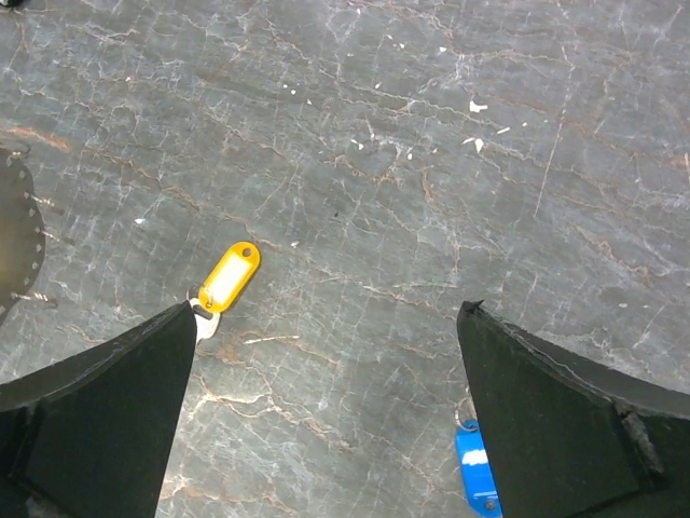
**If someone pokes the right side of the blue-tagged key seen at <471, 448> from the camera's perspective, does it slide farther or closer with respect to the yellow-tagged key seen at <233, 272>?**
closer

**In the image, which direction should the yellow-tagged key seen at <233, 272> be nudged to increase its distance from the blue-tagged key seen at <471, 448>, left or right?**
left

